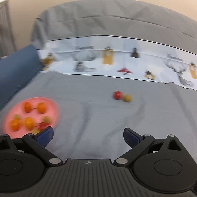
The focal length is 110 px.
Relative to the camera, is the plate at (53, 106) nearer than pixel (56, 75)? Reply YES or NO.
YES
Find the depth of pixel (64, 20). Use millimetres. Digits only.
569
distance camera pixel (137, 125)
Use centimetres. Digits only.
32.3
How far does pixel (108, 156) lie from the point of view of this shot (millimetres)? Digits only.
247
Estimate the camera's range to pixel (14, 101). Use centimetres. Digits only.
37.4
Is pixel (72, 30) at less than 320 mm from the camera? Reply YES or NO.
NO
